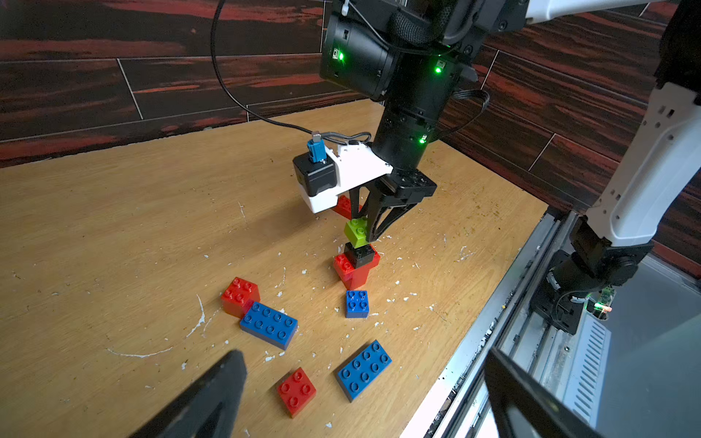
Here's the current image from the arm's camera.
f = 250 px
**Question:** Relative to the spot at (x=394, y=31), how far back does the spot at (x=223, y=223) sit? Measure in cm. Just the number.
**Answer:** 22.3

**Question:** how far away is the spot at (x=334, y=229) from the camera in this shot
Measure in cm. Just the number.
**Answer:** 46.0

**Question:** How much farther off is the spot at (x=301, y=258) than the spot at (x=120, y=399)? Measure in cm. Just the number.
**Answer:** 15.5

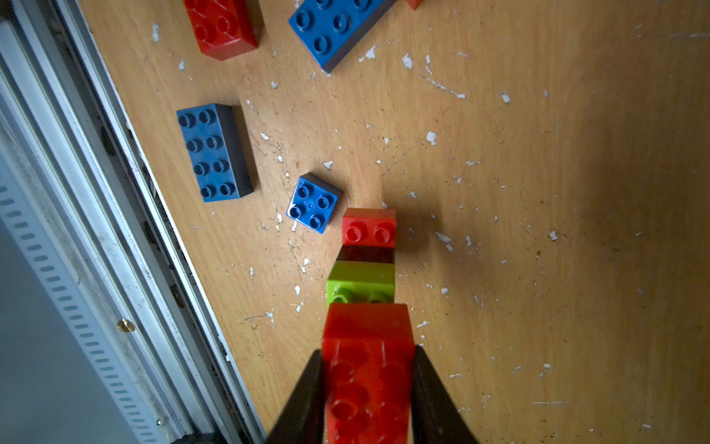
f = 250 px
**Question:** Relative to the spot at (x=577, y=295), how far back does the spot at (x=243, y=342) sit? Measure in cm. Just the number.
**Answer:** 6.0

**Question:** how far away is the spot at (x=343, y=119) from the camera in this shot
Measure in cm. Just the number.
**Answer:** 18.0

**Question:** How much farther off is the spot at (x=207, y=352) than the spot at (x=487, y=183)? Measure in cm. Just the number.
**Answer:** 11.1

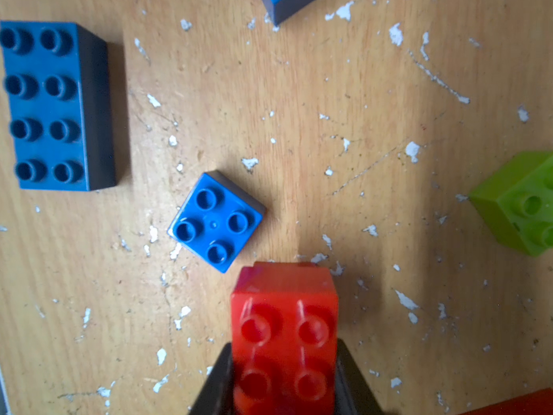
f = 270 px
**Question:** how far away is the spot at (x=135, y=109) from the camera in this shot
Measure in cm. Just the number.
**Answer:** 12.6

